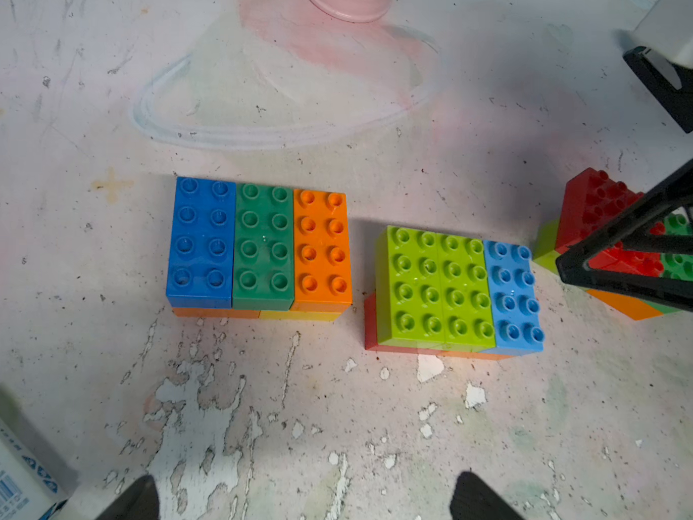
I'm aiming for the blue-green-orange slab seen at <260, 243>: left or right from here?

left

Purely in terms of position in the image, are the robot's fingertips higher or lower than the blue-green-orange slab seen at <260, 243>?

lower

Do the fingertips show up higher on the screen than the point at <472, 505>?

yes

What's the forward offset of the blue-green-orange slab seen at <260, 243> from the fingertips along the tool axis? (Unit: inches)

4.4

